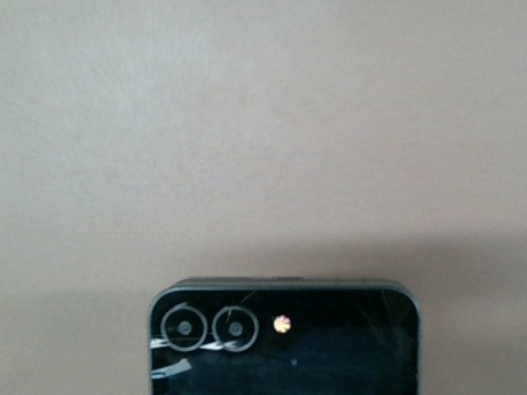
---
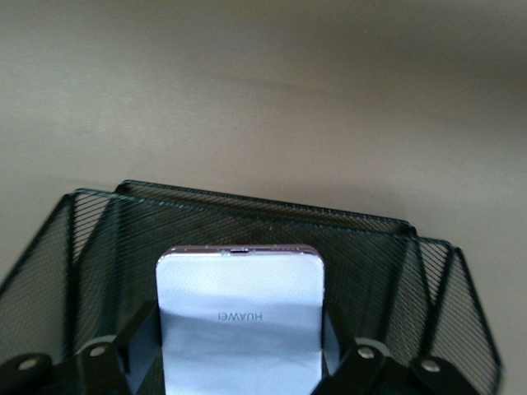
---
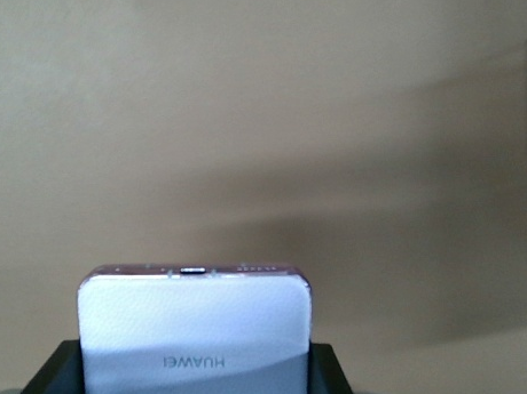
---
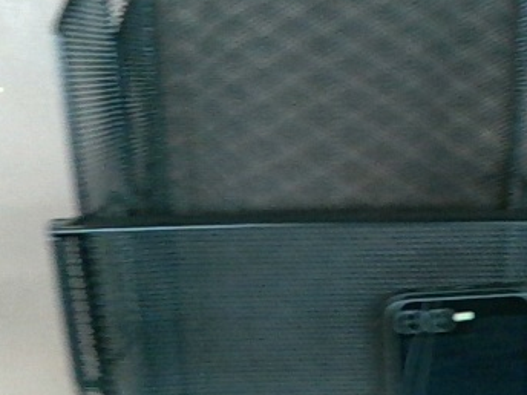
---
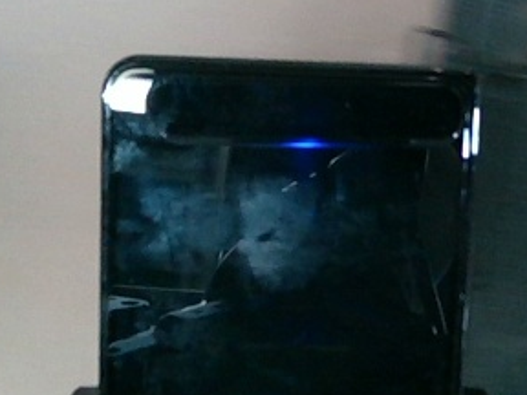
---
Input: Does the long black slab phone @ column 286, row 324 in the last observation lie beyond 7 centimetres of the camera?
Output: Yes.
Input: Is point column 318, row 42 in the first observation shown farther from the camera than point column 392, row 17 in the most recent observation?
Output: No.
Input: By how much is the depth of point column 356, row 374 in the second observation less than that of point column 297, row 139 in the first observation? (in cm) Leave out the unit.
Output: 15.2
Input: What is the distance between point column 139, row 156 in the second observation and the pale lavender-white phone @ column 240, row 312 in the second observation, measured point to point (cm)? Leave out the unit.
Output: 16.9
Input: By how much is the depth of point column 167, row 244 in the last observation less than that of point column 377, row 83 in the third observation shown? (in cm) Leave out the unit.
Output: 17.2
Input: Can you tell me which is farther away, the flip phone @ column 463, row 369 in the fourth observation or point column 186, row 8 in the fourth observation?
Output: point column 186, row 8 in the fourth observation
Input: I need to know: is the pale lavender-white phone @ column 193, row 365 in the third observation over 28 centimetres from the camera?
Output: No.
